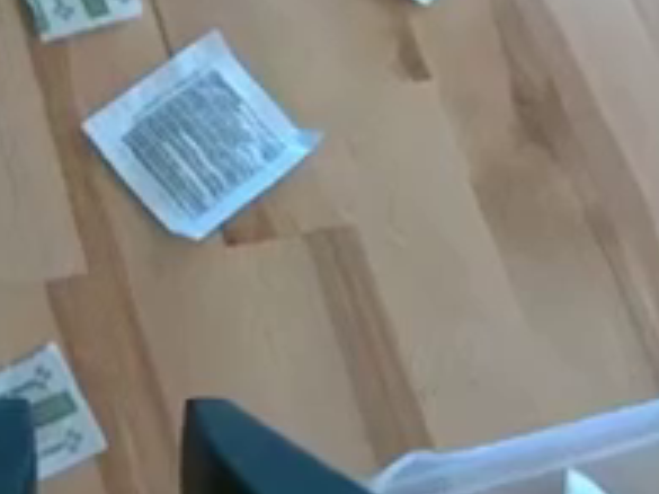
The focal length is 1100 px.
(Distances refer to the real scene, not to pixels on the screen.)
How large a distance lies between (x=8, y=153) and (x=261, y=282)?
84mm

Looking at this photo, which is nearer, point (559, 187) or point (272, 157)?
point (272, 157)

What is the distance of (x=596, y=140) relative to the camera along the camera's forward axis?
1.315 ft

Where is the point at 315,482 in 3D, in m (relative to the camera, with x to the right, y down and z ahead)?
(-0.001, 0.018, 0.088)

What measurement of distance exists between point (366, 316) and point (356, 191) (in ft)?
0.13

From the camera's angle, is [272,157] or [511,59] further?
[511,59]

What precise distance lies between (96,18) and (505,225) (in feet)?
0.47

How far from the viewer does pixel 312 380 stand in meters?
0.33

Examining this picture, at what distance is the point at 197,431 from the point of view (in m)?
0.10

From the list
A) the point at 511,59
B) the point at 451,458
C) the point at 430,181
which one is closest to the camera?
the point at 451,458

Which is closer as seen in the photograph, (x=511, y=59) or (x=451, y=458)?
(x=451, y=458)

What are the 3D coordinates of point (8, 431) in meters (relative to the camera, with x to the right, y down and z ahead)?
(-0.028, 0.016, 0.093)

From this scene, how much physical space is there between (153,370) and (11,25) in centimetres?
11.6

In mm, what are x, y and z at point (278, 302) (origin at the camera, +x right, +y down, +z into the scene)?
(-16, 16, 334)

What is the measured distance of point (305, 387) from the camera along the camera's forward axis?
1.076ft

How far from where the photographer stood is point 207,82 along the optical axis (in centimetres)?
34.9

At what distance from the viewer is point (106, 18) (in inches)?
13.52

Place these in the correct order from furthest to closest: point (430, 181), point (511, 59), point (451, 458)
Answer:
point (511, 59), point (430, 181), point (451, 458)

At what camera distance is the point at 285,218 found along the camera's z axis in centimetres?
34.4

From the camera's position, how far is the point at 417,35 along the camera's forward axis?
0.39m

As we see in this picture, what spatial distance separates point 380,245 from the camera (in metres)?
0.35

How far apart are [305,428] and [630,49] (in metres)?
0.19

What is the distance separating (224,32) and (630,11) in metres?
0.15
